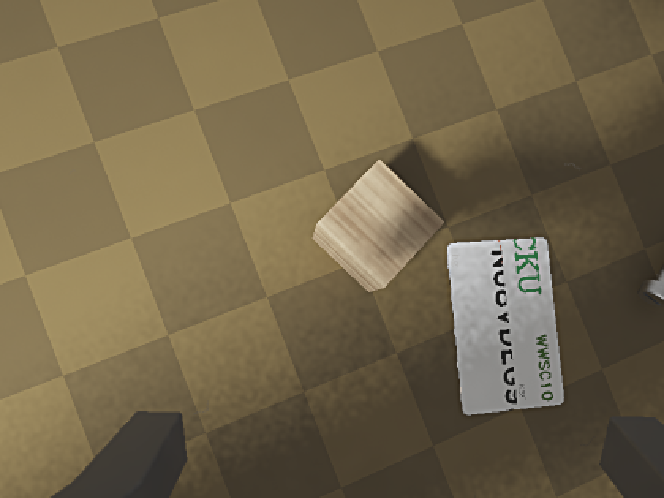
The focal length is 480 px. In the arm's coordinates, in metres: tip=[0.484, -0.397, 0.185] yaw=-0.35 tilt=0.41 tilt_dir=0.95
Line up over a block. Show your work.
Block: pixel (377, 228)
Where the gripper would land: (331, 365)
Error right in the image: about 0.015 m
Error up in the image: about 0.061 m
Image right, in the arm's axes = (cos(yaw), sin(yaw)) = (cos(-0.35), sin(-0.35)) = (0.939, -0.343)
Image up, in the arm's axes = (-sin(yaw), cos(yaw)) = (0.343, 0.939)
Move = error right * image right + error up * image up = 0.015 * (0.939, -0.343) + 0.061 * (0.343, 0.939) = (0.035, 0.052) m
Goal = tip + move = (0.484, -0.397) + (0.035, 0.052) = (0.519, -0.345) m
Distance to move = sqrt(0.035^2 + 0.052^2) = 0.063 m
Lined up before moving (within 0.02 m)? 0.063 >= 0.02, so no
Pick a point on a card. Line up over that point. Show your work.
Card: pixel (505, 324)
Where the gripper would land: (331, 365)
Error right in the image: about 0.088 m
Error up in the image: about 0.021 m
Image right, in the arm's axes = (cos(yaw), sin(yaw)) = (cos(-0.35), sin(-0.35)) = (0.939, -0.343)
Image up, in the arm's axes = (-sin(yaw), cos(yaw)) = (0.343, 0.939)
Move = error right * image right + error up * image up = 0.088 * (0.939, -0.343) + 0.021 * (0.343, 0.939) = (0.090, -0.010) m
Goal = tip + move = (0.484, -0.397) + (0.090, -0.010) = (0.574, -0.407) m
Distance to move = sqrt(0.090^2 + (-0.010)^2) = 0.091 m
Lined up before moving (within 0.02 m)? 0.091 >= 0.02, so no
